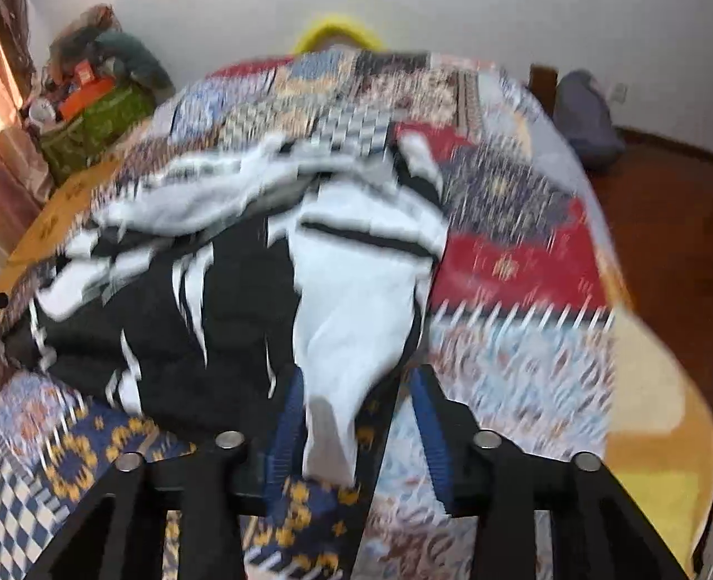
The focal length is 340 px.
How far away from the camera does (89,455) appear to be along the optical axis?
13.6cm

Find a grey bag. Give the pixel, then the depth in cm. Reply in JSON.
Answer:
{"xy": [588, 118], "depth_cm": 93.5}

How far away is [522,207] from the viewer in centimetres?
20.9

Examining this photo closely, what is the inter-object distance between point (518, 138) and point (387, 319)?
363 mm

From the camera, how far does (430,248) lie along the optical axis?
0.633ft

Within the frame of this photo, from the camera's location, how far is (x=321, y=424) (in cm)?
12.9

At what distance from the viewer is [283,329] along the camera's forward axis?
15.6 cm

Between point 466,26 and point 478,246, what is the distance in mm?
1340

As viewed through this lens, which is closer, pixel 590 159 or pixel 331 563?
pixel 331 563

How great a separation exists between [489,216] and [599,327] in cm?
10.1

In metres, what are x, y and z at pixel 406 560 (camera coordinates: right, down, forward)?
(0.024, 0.130, 0.126)

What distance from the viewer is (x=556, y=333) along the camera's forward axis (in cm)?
16.1

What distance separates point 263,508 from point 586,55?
1.68 metres

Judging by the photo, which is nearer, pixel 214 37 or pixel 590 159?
pixel 590 159

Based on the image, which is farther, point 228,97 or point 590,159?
point 590,159

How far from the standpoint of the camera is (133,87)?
3.960ft

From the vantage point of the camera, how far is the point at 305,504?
0.462ft

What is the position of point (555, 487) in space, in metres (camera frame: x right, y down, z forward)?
(0.048, 0.047, 0.062)

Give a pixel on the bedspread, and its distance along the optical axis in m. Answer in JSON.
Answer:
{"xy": [521, 346], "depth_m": 0.165}
